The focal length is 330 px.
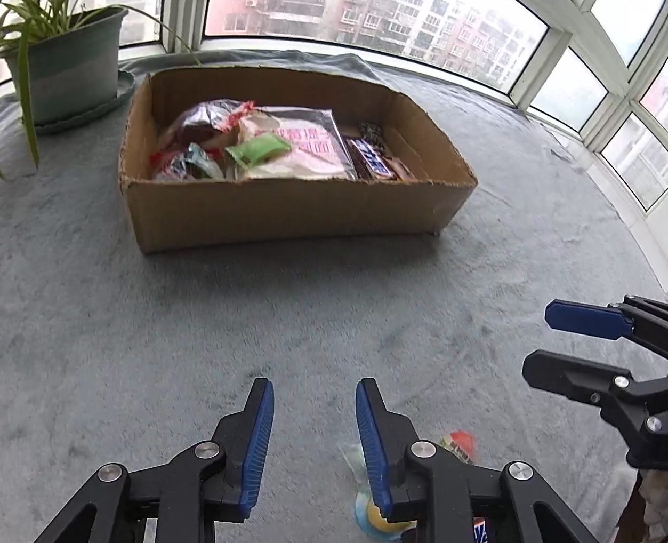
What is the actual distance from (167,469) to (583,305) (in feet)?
0.706

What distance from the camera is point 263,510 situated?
0.129 m

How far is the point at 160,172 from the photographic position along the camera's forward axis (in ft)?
0.616

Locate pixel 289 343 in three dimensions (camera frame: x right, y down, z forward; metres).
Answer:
(-0.026, 0.042, 0.188)

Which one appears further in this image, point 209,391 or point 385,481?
point 209,391

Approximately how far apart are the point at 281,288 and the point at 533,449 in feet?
0.739

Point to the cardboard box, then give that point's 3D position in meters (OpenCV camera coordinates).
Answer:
(289, 210), at (-0.027, -0.038, 0.199)

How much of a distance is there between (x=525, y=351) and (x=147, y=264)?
30.0cm

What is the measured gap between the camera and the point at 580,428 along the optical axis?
8.42 inches

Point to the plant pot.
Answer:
(68, 69)

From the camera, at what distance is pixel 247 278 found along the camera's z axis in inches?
8.06

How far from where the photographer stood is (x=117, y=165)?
230 mm

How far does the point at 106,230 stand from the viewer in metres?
0.192

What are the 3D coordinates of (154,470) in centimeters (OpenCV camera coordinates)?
(-4.8, 5.2, 6.6)

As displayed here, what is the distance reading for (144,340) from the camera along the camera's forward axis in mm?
161

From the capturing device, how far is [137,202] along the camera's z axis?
0.152 meters

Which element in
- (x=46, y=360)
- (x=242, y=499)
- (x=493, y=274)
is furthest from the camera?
(x=493, y=274)

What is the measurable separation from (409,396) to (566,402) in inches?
6.86

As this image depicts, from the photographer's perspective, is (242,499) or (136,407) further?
(136,407)
